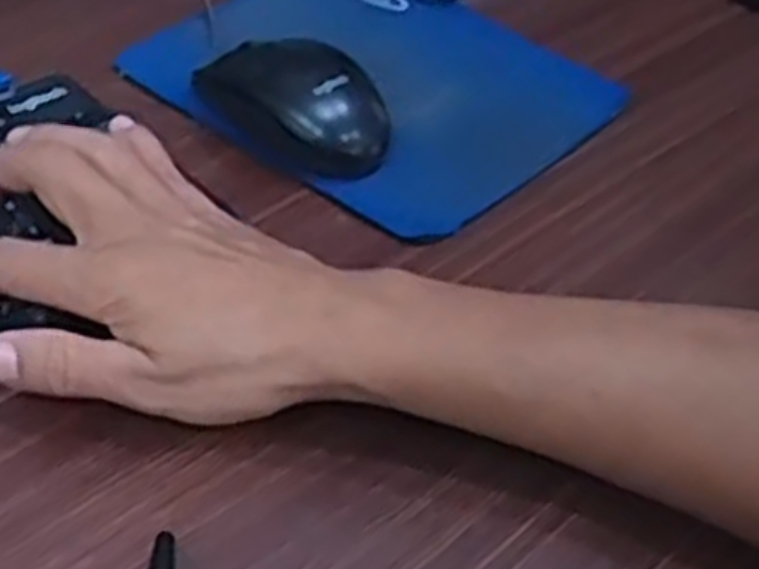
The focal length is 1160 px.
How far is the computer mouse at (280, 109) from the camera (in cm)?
54.1
